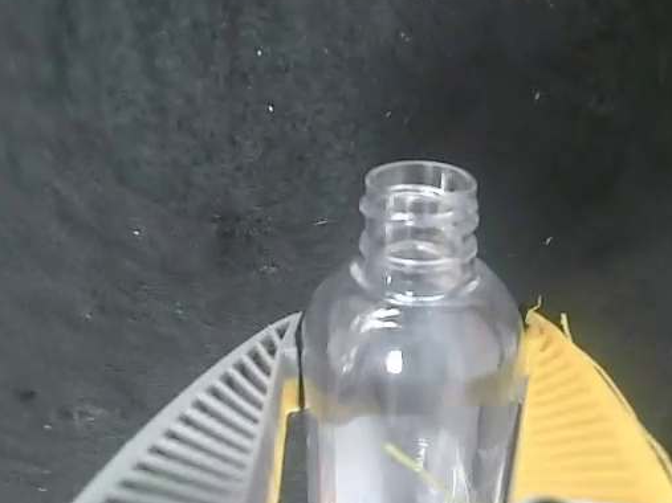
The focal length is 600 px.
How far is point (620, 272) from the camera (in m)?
0.16
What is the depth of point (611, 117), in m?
0.14
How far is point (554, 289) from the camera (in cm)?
16.4
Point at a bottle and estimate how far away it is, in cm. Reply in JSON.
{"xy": [415, 384], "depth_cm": 10.8}
